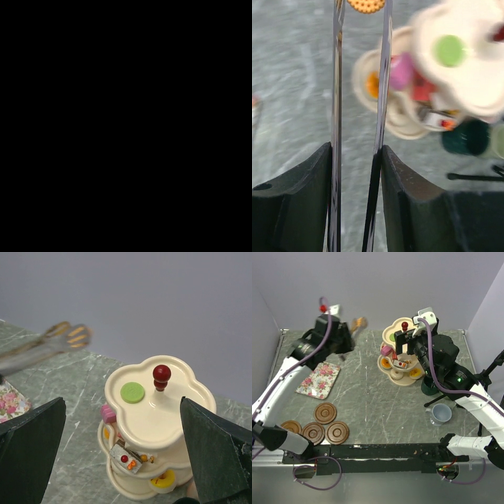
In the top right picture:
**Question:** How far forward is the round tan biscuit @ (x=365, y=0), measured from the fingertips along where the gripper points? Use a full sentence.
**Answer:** The fingertips would come level with the round tan biscuit @ (x=365, y=0) after a forward move of 8.9 cm.

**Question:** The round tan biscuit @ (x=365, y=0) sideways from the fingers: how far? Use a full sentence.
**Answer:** For the fingers to line up with the round tan biscuit @ (x=365, y=0), the hand should shift 0.4 cm to the right.

